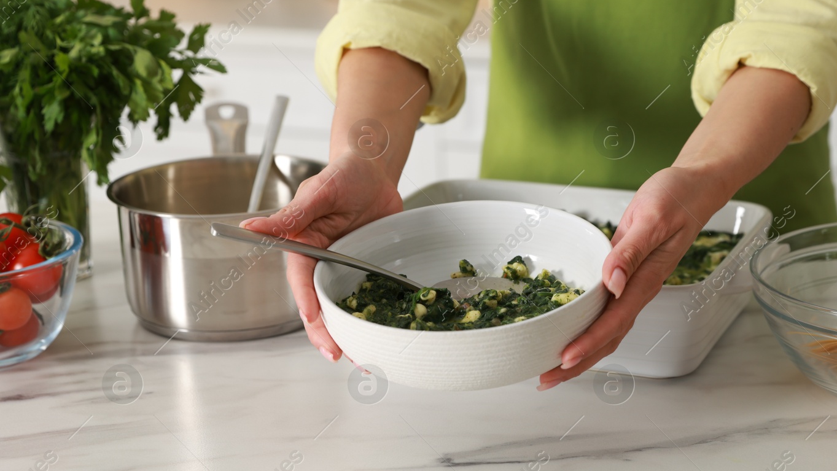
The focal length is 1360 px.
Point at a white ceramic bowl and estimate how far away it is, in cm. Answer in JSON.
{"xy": [438, 260], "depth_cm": 100.2}
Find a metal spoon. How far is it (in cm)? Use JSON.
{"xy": [338, 258], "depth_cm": 90.9}
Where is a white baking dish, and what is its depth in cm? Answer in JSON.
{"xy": [674, 307], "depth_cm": 94.4}
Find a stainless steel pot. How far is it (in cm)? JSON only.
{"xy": [198, 258], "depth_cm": 100.1}
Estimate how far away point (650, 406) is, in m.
0.949
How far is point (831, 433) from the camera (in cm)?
91.5
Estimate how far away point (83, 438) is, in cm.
92.4
